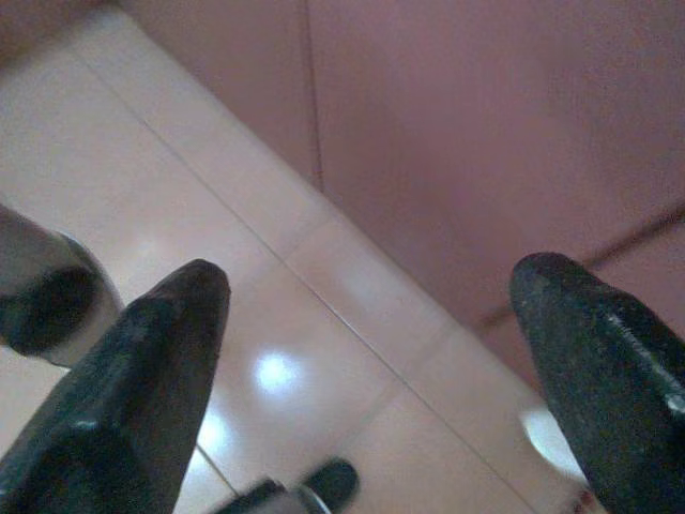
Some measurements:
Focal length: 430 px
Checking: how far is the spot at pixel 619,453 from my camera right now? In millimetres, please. 67 millimetres
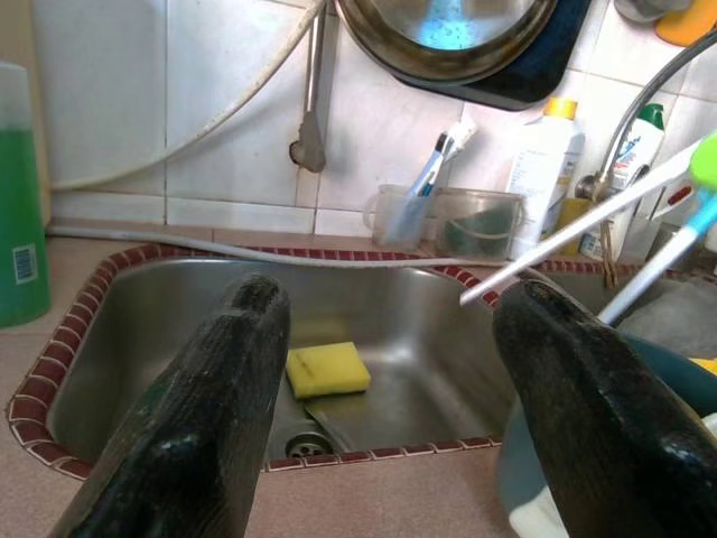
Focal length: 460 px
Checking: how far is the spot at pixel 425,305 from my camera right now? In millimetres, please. 592 millimetres
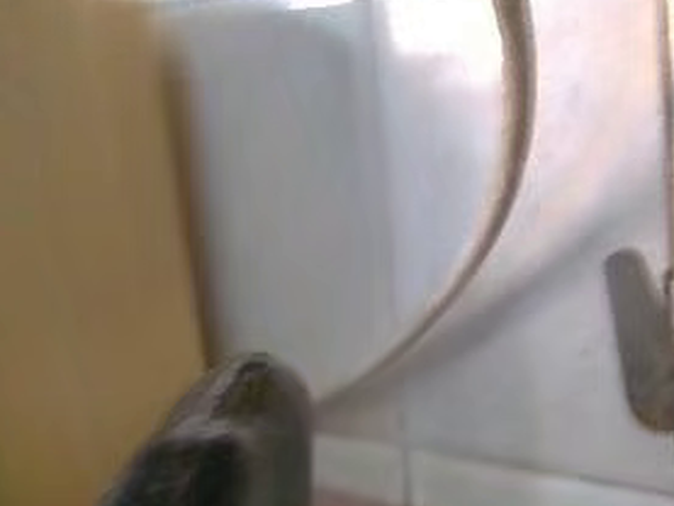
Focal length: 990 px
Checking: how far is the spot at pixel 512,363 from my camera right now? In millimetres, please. 462 millimetres
